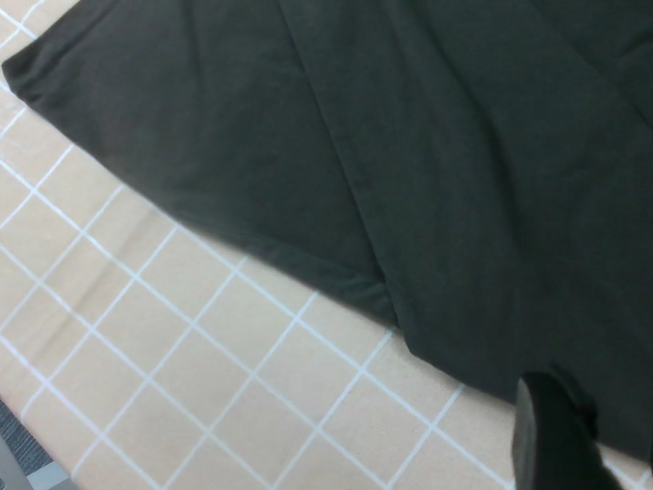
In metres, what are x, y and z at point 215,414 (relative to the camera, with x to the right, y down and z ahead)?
(-0.063, 0.097, 0.356)

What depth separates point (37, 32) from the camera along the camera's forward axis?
45.6cm

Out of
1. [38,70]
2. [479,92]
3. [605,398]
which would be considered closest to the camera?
[605,398]

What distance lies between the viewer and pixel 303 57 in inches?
15.71

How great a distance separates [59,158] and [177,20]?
0.121 metres

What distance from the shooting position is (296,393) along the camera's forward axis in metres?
0.348

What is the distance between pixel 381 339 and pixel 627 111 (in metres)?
0.189

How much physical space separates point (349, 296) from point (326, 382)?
5.0 centimetres

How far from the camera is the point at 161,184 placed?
40.1 centimetres

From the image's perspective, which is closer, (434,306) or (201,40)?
(434,306)

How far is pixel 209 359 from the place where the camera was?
0.366 metres

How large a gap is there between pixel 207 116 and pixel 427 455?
0.248 m

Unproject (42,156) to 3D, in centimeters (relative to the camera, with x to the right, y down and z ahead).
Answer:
(-18.7, -5.8, 42.9)

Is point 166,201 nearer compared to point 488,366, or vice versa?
point 488,366

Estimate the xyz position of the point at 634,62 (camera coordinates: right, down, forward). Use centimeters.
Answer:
(17.6, -10.5, 34.4)

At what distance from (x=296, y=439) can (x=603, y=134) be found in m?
0.242

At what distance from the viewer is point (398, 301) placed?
1.110 feet

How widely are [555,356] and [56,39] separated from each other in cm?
39.0

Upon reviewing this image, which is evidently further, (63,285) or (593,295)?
(63,285)

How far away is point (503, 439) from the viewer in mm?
315

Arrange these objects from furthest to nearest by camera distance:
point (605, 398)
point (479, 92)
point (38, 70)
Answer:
point (38, 70) → point (479, 92) → point (605, 398)

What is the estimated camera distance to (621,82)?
0.343 m

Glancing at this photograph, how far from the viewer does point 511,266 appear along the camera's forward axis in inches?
13.04
